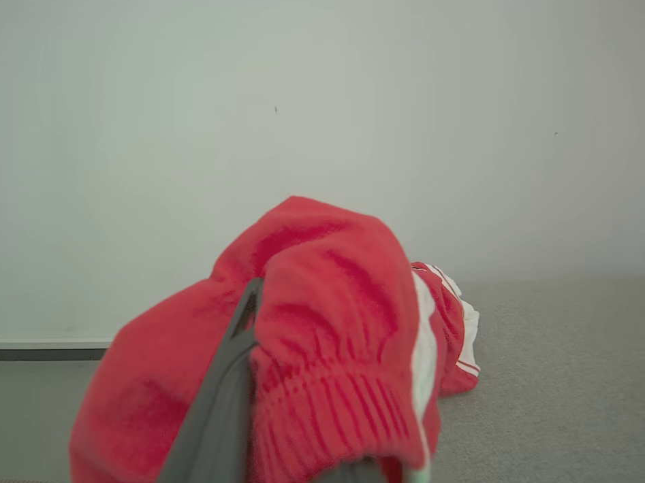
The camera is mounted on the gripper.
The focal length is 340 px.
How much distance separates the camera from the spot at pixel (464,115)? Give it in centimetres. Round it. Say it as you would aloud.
sixty-five centimetres
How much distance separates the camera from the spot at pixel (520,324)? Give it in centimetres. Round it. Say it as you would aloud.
forty-one centimetres
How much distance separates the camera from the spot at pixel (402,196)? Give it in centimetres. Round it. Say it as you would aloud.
sixty-nine centimetres
